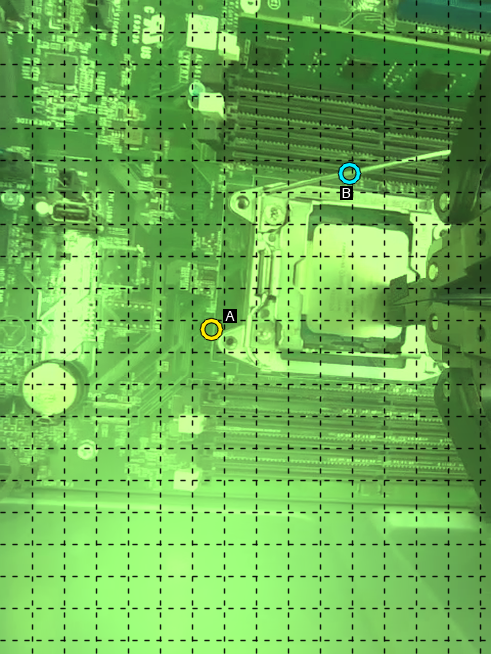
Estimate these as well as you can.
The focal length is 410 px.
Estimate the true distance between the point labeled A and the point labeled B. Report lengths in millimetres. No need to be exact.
About 86 millimeters

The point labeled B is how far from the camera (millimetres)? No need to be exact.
About 167 millimeters

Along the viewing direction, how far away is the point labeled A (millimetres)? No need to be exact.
About 165 millimeters

